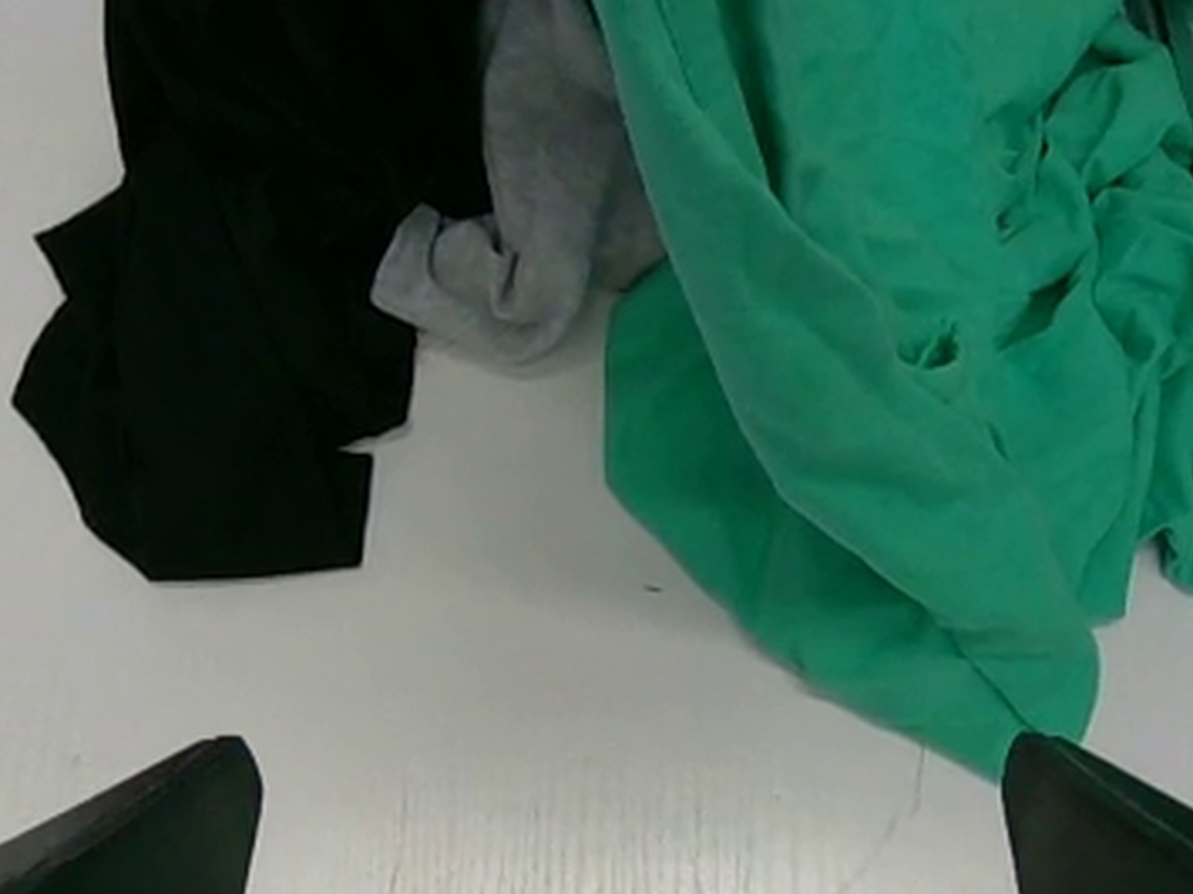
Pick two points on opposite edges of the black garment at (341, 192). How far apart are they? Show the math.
Actual span ≈ 11.8 cm
Endpoints: (125, 165), (485, 210)
Span in the image = √((485 - 125)² + (210 - 165)²) = 363 px
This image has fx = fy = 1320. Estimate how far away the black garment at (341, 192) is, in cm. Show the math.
Depth = focal length · actual span / span in the image = 1320 · 11.8 / 363 = 42.9 cm
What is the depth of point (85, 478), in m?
0.43
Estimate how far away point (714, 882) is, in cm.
40.3
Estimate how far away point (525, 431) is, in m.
0.44
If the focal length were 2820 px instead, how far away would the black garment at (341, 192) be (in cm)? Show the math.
Depth = focal length · actual span / span in the image = 2820 · 11.8 / 363 = 91.7 cm
